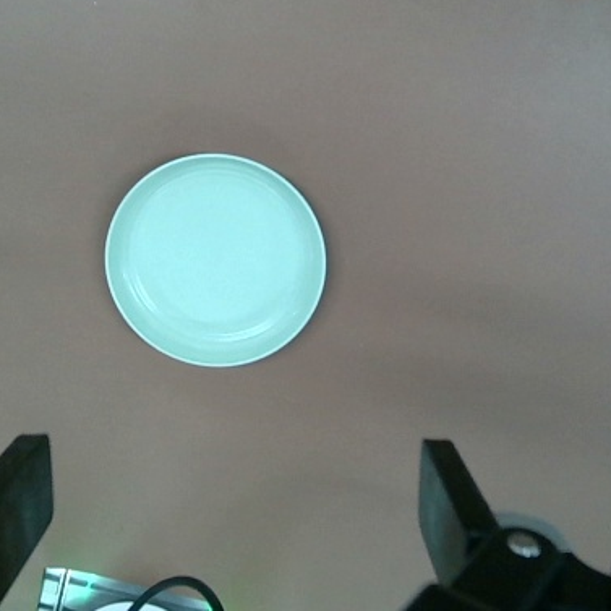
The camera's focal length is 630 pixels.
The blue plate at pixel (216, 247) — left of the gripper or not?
Yes

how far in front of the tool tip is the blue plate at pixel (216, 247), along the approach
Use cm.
That'd be 41.8 centimetres.

